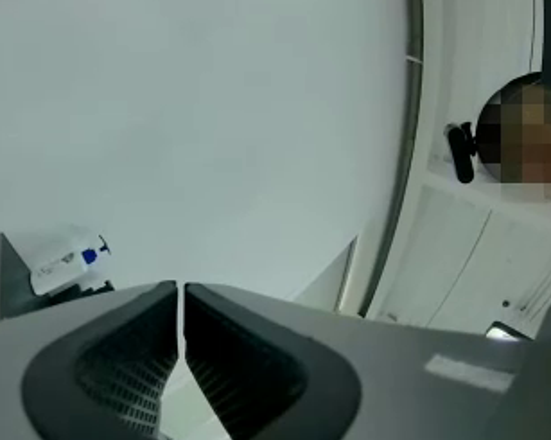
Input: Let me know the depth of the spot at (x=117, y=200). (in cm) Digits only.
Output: 49.9
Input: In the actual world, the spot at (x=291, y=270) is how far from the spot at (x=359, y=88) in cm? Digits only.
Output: 85.4
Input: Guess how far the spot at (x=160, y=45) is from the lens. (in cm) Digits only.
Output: 40.9
